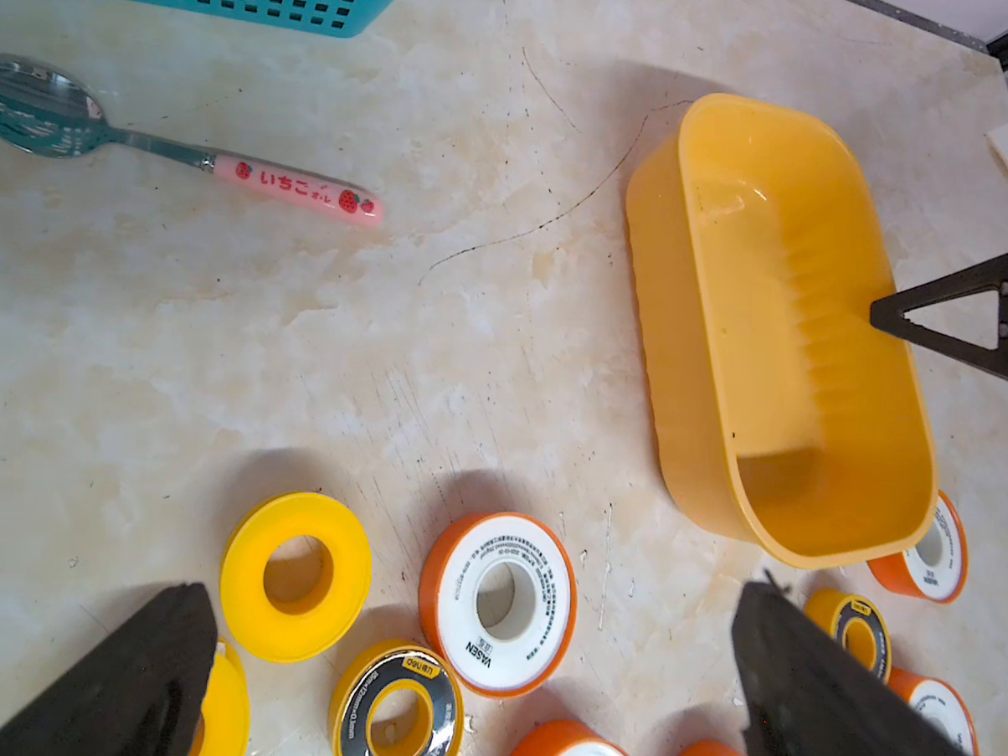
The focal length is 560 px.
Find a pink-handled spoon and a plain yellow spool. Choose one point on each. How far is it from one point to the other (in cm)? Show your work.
Pink-handled spoon: pixel (27, 103), depth ~ 22.3 cm
Plain yellow spool: pixel (283, 630), depth ~ 21.2 cm
Gap in the image plane ~ 21.7 cm
Depth gap = 22.3 - 21.2 = 1.1 cm
Total distance = sqrt(gap in the image plane**2 + depth gap**2) = sqrt(21.7**2 + 1.1**2) = 21.7 cm
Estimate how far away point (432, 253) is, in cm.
30.0
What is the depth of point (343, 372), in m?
0.267
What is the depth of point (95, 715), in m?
0.070
